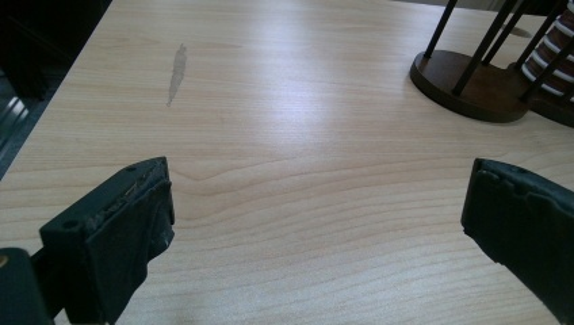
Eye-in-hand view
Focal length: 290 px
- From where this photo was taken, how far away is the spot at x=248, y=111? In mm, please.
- around 207 mm
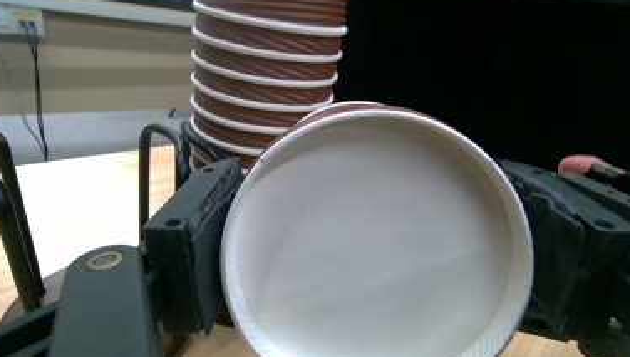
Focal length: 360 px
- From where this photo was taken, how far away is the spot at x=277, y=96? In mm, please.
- around 196 mm
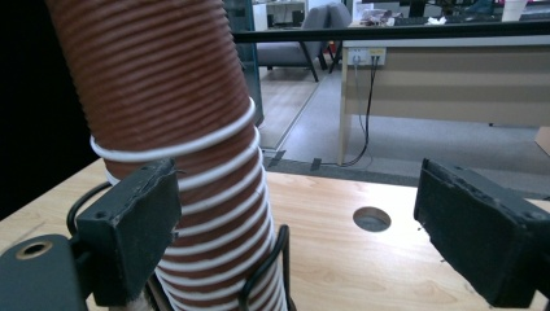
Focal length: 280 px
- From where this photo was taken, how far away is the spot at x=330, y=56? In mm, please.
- around 3585 mm
